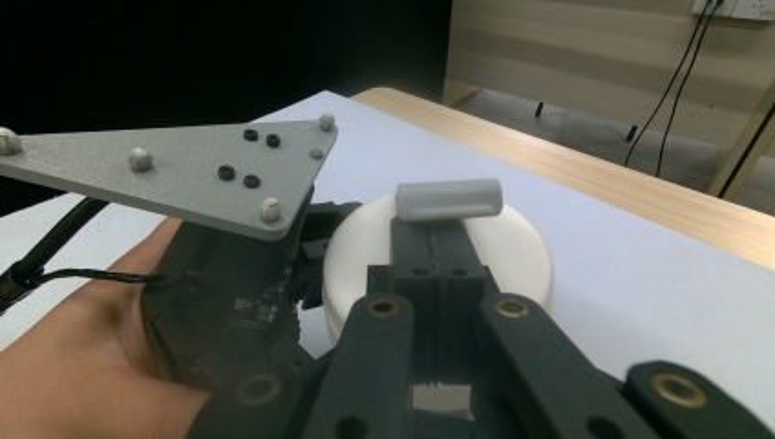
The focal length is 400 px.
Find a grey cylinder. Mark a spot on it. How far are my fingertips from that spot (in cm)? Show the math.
Where the fingertips would meet: at (418, 242), depth ≈ 11.2 cm
Grey cylinder: at (448, 198), depth ≈ 9.9 cm
Ahead = object depth - fingertip depth = 9.9 - 11.2 = -1.3 cm
Right of the fingertips ≈ 0.7 cm
Down from the fingertips ≈ -1.2 cm
Straight-line distance = √(ahead² + right² + down²) = √((-1.3)² + 0.7² + (-1.2)²) = 1.9 cm
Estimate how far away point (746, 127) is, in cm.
110.3
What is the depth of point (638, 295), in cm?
25.9
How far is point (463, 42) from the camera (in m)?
1.489
